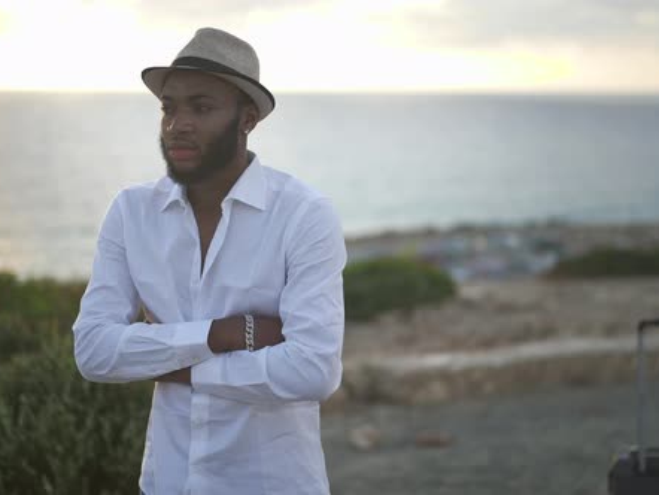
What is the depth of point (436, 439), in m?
7.37
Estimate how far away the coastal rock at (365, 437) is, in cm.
748.4
